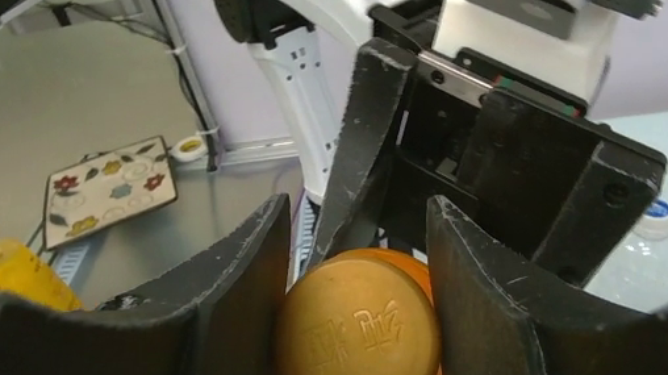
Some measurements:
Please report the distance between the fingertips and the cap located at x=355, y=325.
4.4 centimeters
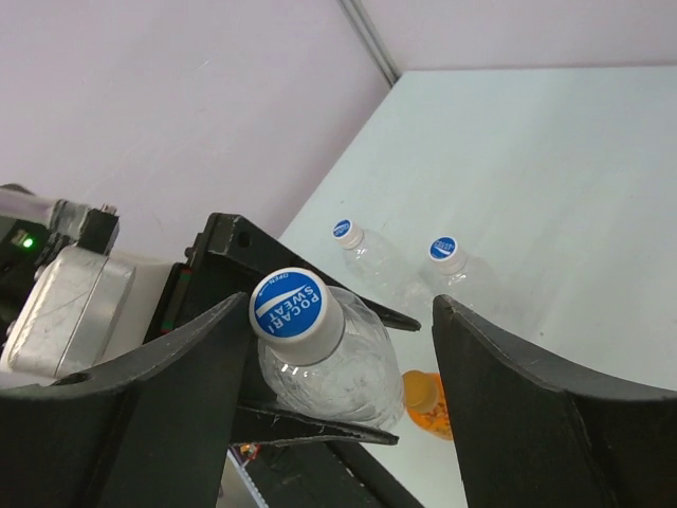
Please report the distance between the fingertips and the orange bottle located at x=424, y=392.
31.1 centimeters
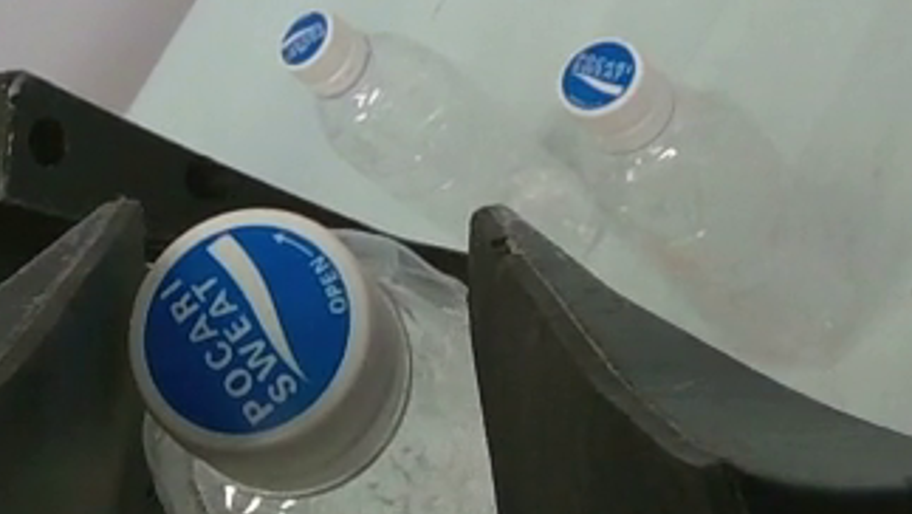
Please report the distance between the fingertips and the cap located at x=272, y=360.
2.8 centimeters
